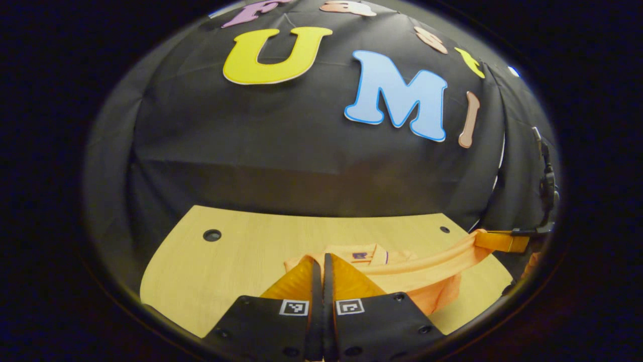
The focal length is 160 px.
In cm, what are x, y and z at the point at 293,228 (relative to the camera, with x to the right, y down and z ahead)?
(-9.2, 15.3, 48.7)

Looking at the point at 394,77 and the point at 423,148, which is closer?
the point at 394,77

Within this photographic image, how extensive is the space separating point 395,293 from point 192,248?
1.570 feet

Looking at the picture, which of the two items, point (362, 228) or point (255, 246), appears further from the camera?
point (362, 228)

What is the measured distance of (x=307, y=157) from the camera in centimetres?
46.8

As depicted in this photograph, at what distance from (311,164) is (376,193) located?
0.262 metres

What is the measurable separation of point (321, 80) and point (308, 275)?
511 mm

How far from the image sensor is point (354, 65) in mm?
365

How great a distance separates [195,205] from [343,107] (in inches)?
25.72

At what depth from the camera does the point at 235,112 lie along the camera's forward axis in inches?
15.11

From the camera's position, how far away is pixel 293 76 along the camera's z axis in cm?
36.5

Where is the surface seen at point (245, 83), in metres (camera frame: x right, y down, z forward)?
(-0.231, -0.350, 0.348)

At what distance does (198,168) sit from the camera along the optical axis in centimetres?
43.0

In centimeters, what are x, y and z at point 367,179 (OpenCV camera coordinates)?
(15.5, -2.2, 52.5)

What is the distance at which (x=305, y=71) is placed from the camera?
0.361 metres

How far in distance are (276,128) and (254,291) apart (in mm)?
474

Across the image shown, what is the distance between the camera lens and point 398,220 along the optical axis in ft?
1.954

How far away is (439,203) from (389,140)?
0.488m

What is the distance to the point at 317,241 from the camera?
0.444 metres

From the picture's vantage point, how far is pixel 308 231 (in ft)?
1.588
